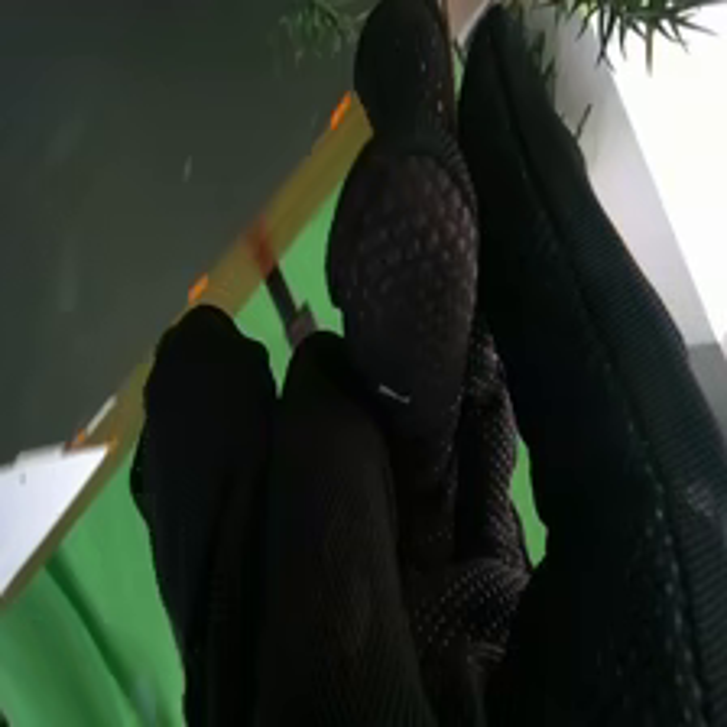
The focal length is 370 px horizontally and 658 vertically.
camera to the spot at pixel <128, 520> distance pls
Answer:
118.3 cm
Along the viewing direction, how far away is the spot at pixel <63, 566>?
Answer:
115.8 cm
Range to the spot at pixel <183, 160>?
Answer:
19.3 cm
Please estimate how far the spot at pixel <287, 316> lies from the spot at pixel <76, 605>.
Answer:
119.3 cm
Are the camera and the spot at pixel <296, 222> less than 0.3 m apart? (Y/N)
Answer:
N
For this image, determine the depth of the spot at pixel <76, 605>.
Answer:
116.3 cm
